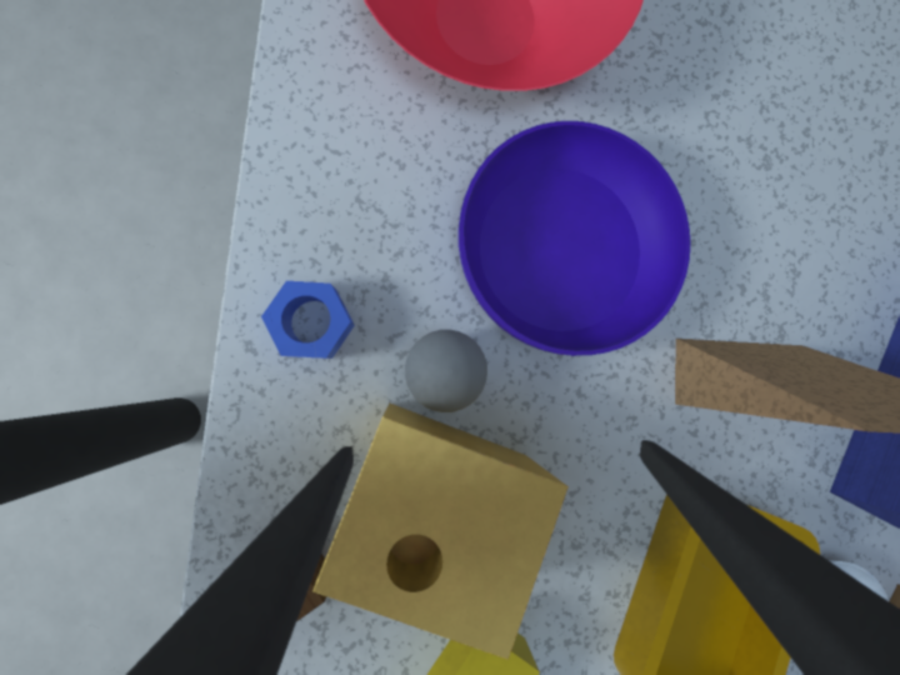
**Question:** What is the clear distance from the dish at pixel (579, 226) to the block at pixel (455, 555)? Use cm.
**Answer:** 5.6

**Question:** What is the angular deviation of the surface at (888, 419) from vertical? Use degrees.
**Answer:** 20

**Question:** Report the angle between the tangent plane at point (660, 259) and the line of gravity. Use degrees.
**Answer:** 34

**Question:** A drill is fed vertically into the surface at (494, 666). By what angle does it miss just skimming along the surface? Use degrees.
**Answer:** 90

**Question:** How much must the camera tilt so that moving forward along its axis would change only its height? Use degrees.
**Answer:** 7

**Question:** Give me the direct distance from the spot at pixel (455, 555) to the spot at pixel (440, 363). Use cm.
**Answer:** 8.2

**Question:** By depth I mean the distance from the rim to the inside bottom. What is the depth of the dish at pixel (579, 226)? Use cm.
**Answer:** 2.5

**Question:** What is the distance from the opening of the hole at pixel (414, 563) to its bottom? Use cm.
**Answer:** 2.5

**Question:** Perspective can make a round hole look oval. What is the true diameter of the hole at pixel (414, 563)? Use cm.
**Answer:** 2.3

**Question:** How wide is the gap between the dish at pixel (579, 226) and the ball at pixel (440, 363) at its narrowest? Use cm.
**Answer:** 1.5

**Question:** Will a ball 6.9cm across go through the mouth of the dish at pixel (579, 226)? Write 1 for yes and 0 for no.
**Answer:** 1

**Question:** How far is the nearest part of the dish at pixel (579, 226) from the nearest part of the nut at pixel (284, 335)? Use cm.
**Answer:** 6.4

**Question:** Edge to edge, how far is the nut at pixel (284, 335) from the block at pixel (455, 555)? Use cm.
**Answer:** 4.0

